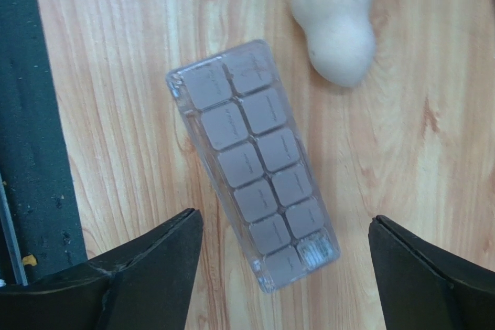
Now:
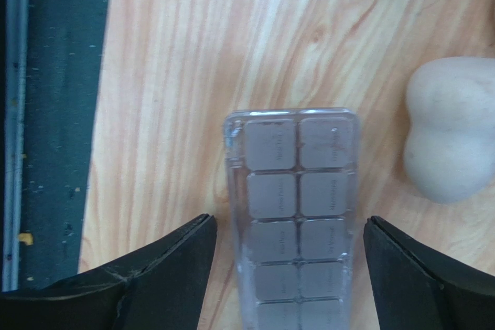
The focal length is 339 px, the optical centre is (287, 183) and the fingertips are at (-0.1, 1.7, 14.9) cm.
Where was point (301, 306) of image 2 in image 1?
[285, 214]
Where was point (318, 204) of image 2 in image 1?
[263, 120]
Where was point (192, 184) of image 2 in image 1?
[159, 147]
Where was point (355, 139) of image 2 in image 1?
[270, 60]
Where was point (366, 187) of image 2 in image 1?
[295, 100]
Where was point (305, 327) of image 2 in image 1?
[296, 233]
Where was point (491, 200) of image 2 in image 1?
[393, 79]
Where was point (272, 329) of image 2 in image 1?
[270, 246]
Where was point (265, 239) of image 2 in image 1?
[233, 165]
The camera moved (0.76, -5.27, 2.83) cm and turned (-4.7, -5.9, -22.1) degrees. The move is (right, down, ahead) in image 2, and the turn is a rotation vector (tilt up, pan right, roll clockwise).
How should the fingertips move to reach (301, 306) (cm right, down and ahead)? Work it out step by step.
Match in image 1: (285, 214)
Lens distortion: small
Without the rotation = (285, 214) rotated by (4.7, 5.9, 22.1) degrees = (313, 190)
Shift in y = 190 − 306 = -116 px
Pixels from centre = 190 − 183 = 7 px
Depth = (focal length × move down − pixels from centre × move ahead) / shift = (339 × (-5.27) − 7 × 2.83) / (-116) = (-1786.53 − 19.81) / (-116) = -1806.34 / (-116) = 15.6 cm
Right of the camera = (x − centre x) × depth / focal length = (301 − 287) × 15.6 / 339 = 0.6 cm
Down from the camera = (y − centre y) × depth / focal length = (306 − 183) × 15.6 / 339 = 5.7 cm
From the fingertips = (right, down, depth) − fingertips = (0.6, 5.7, 15.6) − (-0.1, 1.7, 14.9) = (0.7, 4.0, 0.7) cm
Between the fingers? no
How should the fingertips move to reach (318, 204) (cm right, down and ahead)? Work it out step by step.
Match in image 1: (263, 120)
Lens distortion: small
Without the rotation = (263, 120) rotated by (4.7, 5.9, 22.1) degrees = (328, 93)
Shift in y = 93 − 204 = -111 px
Pixels from centre = 93 − 183 = -90 px
Depth = (focal length × move down − pixels from centre × move ahead) / shift = (339 × (-5.27) − (-90) × 2.83) / (-111) = (-1786.53 − (-254.7)) / (-111) = -1531.83 / (-111) = 13.8 cm
Right of the camera = (x − centre x) × depth / focal length = (318 − 287) × 13.8 / 339 = 1.3 cm
Down from the camera = (y − centre y) × depth / focal length = (204 − 183) × 13.8 / 339 = 0.9 cm
From the fingertips = (right, down, depth) − fingertips = (1.3, 0.9, 13.8) − (-0.1, 1.7, 14.9) = (1.4, -0.8, -1.1) cm
Between the fingers? maybe
